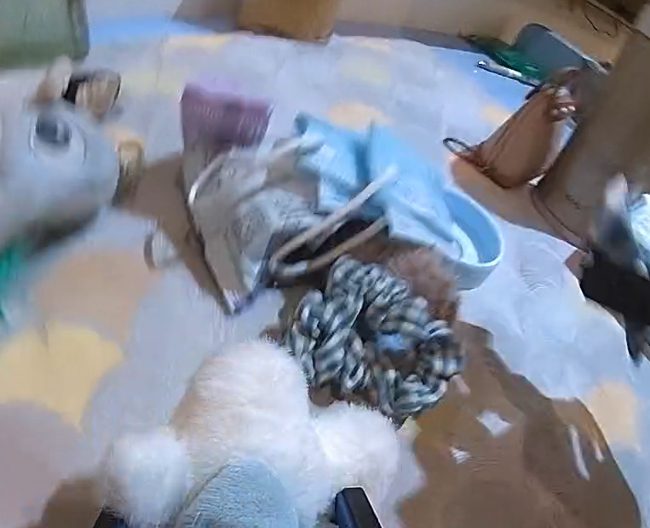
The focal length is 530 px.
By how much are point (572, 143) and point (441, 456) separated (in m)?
0.27

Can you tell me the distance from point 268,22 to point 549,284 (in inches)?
12.85

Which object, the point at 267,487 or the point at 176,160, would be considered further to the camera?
the point at 176,160

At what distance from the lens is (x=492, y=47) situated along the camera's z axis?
0.72 m

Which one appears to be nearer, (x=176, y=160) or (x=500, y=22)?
(x=176, y=160)

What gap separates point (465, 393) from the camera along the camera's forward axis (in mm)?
235

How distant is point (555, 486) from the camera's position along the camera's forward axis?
0.709 ft

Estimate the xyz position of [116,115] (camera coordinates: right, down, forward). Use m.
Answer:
(-0.124, -0.097, 0.300)

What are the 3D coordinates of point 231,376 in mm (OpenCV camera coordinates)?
(-20, 24, 107)

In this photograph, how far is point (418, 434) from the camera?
0.690 ft

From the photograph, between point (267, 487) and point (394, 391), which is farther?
point (394, 391)

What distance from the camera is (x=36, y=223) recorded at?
0.18 meters

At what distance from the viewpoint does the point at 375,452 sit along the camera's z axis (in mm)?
118

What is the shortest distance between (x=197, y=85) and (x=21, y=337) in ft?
0.43

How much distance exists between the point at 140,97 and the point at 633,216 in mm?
341

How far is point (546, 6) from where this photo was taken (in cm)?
78.5

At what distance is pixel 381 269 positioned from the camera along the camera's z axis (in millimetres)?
217

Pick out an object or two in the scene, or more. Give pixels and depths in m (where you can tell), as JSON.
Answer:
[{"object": "blue bowl", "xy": [482, 240], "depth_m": 0.314}, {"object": "white plush toy", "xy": [256, 419], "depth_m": 0.098}, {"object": "blue cloth", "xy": [376, 180], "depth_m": 0.209}, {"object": "striped rope knot", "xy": [376, 334]}, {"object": "grey-blue plush", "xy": [35, 172], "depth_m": 0.176}, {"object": "patterned table mat", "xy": [35, 368], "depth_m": 0.172}]
